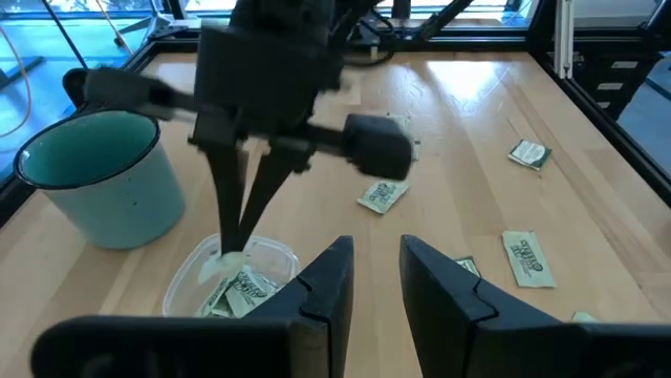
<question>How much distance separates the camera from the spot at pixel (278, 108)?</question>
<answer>Approximately 163 mm</answer>
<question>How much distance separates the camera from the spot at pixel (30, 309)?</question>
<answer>Approximately 284 mm</answer>
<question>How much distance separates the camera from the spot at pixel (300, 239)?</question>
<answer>Approximately 335 mm</answer>
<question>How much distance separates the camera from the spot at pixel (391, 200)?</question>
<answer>Approximately 368 mm</answer>
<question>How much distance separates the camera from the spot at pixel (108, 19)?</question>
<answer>Approximately 2803 mm</answer>
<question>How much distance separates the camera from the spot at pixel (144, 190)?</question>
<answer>Approximately 298 mm</answer>
